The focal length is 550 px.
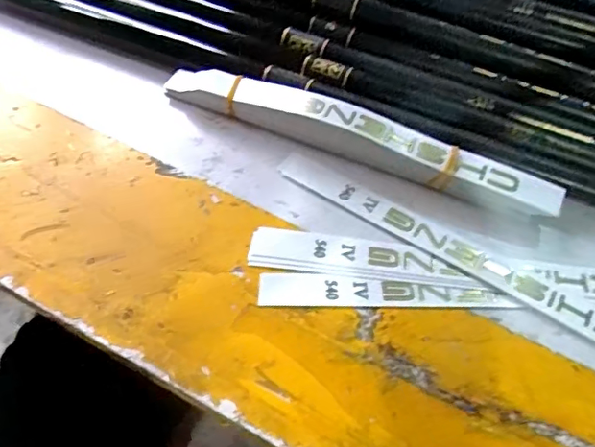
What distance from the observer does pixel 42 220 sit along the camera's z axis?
31.0 centimetres

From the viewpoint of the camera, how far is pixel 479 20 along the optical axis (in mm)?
382

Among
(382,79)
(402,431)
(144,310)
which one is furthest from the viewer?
(382,79)

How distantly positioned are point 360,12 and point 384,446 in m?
0.286

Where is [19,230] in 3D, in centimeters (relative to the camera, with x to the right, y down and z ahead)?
(-15.4, 0.4, 30.5)

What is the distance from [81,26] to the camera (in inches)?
15.78

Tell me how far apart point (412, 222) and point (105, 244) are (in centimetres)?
17.5

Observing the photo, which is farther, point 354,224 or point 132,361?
point 354,224

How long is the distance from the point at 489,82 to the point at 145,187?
0.234 m

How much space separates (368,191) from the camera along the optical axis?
0.331 metres

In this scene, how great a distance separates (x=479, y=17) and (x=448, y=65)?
0.152 feet

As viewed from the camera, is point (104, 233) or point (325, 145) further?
point (325, 145)

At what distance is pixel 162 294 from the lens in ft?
0.944

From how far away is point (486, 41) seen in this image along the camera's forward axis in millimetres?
376

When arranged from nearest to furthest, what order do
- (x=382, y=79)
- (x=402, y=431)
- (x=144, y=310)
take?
(x=402, y=431), (x=144, y=310), (x=382, y=79)

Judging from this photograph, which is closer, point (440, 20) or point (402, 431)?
point (402, 431)

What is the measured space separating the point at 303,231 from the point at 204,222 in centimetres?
5.7

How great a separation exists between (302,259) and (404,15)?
0.198 meters

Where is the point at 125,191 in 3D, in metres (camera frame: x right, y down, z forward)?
(-0.102, -0.019, 0.326)

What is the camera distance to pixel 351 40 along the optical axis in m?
0.382

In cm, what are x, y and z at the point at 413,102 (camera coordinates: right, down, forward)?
(7.5, -7.9, 35.6)

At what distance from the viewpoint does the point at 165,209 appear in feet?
1.050

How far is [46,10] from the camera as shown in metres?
0.408
